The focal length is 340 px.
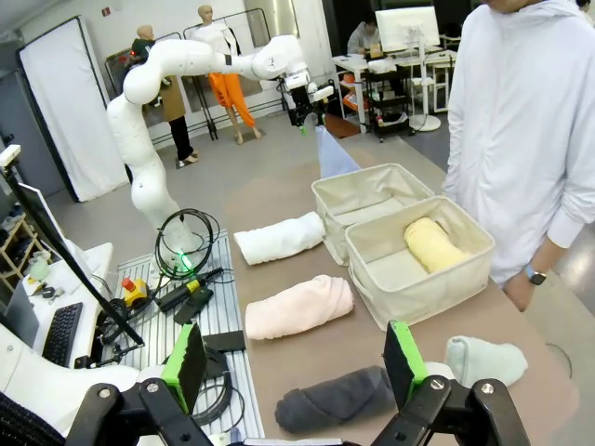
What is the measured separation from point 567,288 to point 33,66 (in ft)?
17.24

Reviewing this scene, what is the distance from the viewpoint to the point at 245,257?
2.856 ft

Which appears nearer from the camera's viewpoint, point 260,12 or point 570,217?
point 570,217

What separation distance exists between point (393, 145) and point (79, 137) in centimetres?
355.3

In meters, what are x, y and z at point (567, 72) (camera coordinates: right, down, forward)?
(0.486, -0.287, 0.413)

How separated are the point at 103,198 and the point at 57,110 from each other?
49.35 inches

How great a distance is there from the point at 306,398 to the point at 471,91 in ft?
2.45

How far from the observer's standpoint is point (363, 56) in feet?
10.86

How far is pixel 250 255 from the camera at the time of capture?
870 millimetres

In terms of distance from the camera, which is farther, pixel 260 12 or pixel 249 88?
pixel 249 88

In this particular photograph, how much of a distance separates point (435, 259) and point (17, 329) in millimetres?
1288

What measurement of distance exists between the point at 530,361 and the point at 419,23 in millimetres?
3247

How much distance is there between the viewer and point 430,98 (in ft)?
10.96

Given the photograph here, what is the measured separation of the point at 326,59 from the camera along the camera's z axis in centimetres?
408.7

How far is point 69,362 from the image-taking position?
0.82 metres

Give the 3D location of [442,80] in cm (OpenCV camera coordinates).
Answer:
(167.9, -174.5, 338.1)

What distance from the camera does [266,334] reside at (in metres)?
0.68

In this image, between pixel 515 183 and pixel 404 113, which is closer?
pixel 515 183

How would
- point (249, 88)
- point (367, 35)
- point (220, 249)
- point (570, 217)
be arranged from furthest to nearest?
point (249, 88)
point (367, 35)
point (220, 249)
point (570, 217)

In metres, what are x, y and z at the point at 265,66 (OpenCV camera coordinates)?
(-0.099, -0.506, 0.948)

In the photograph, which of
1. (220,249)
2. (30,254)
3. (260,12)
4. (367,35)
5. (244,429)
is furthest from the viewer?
(260,12)

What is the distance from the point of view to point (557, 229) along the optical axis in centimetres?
58.9

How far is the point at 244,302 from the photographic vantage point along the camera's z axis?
2.695 ft
